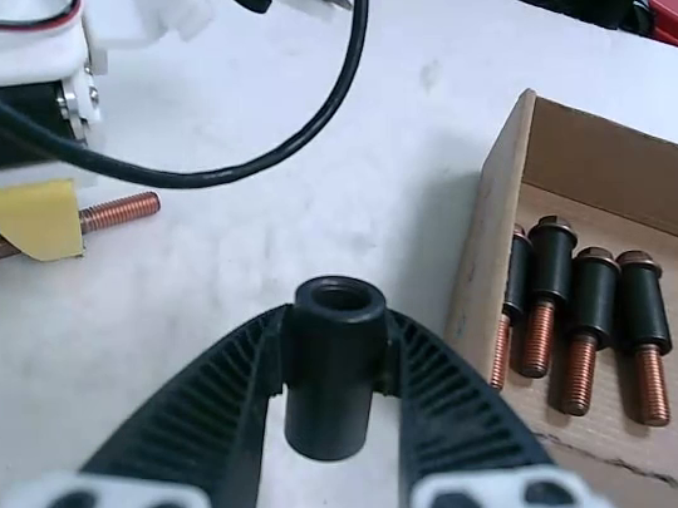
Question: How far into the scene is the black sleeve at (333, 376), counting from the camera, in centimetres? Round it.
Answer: The camera is 12 cm from the black sleeve at (333, 376).

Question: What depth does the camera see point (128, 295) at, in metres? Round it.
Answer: Depth: 0.21 m.

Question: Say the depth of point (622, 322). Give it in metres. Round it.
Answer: It's 0.23 m away.

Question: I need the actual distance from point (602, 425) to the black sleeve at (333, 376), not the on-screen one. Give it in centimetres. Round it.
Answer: Somewhere around 14 cm.

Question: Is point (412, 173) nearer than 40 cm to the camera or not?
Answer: Yes

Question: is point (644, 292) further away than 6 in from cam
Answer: Yes

